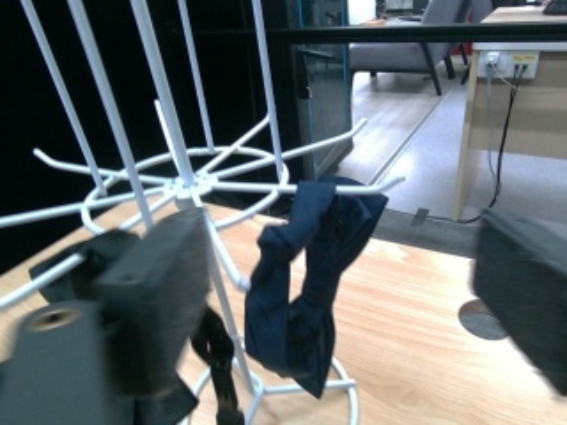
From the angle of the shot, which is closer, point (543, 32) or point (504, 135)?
point (543, 32)

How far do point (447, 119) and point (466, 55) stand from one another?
5.484ft

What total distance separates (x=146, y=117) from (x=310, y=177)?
70.4 cm

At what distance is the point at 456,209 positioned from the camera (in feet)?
5.03

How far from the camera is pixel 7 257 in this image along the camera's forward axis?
111.6cm

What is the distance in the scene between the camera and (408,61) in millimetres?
2916

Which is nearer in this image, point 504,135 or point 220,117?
point 504,135

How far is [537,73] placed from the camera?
3.687 feet

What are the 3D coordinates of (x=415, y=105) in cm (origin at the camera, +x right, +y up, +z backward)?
(99.1, 80.6, -282.1)

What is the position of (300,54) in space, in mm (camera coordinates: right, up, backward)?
(63, 578, -1399)

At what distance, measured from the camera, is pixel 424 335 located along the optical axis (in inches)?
13.37

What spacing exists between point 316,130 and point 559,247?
1.66 m

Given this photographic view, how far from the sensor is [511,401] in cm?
27.8

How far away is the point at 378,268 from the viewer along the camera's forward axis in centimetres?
42.4

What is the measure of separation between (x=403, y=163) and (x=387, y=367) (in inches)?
72.83

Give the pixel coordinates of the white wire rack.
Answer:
(176, 186)

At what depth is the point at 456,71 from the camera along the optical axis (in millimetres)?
3423
